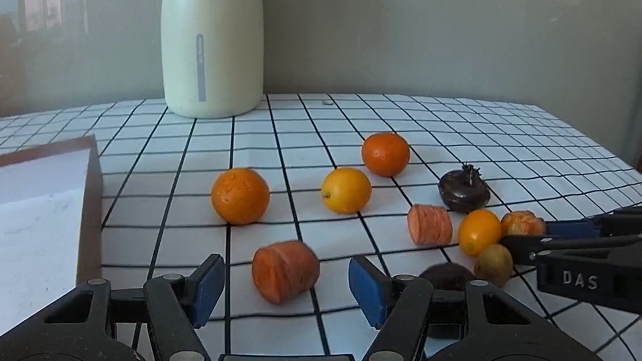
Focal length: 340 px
If the photo were read like a map with north at the top, which of the orange carrot chunk or the dark fruit seen at (465,189) would be further north?
Answer:
the dark fruit
If the camera fired its flash, would the dark fruit seen at (465,189) catch more of that light than the orange carrot chunk?
Answer:
no
Which side edge of the image, right or left, would the dark fruit seen at (465,189) reach first if pushed sideways along the shortest route out?
Answer:
right
A box must be placed so both the dark fruit seen at (465,189) and the orange carrot chunk are to its right in the image. Which one should it sit just beside, the dark fruit seen at (465,189) or the orange carrot chunk?
Answer:
the orange carrot chunk
If an ultrasonic sensor beside the lens pinged both, which echo would return first: the dark fruit seen at (465,189) or the orange carrot chunk?
Answer:
the orange carrot chunk
Which of the orange carrot chunk or the dark fruit seen at (465,189) leaves more empty space between itself and the bottom of the image?
Answer:
the dark fruit
